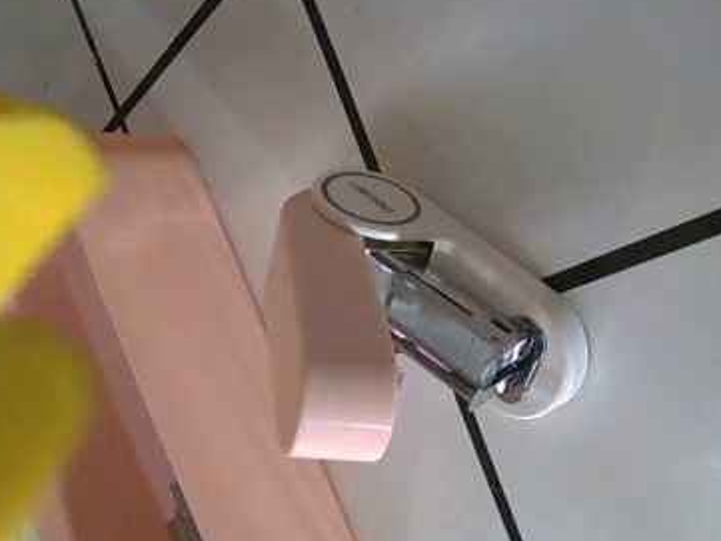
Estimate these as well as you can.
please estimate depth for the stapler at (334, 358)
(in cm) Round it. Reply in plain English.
The range from the camera to the stapler at (334, 358) is 12 centimetres.

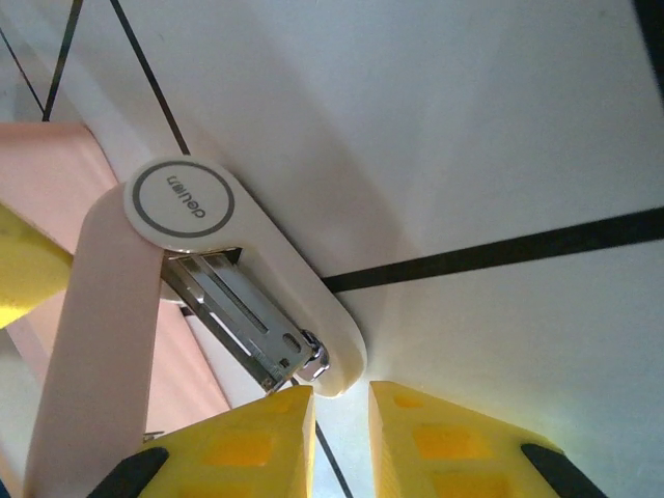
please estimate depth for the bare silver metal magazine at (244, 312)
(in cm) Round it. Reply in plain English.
The range from the camera to the bare silver metal magazine at (244, 312) is 9 centimetres.

